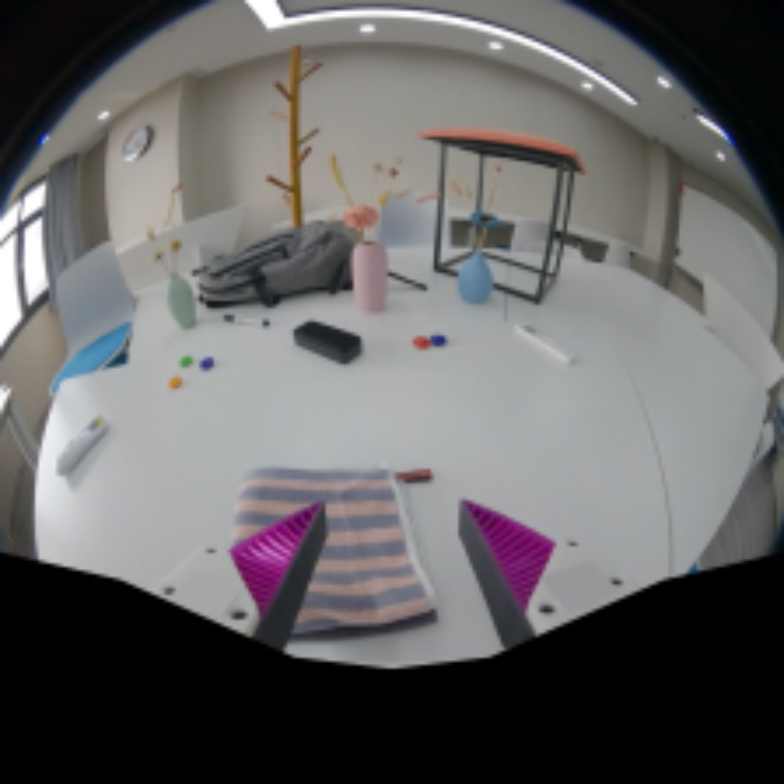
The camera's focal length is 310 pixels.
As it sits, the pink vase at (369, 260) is 0.146 metres tall.
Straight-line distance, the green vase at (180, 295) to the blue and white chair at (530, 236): 2.395 metres.
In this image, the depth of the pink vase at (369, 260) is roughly 0.593 metres.
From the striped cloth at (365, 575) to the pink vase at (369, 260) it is 0.561 metres.
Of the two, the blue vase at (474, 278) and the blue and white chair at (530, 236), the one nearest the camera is the blue vase.
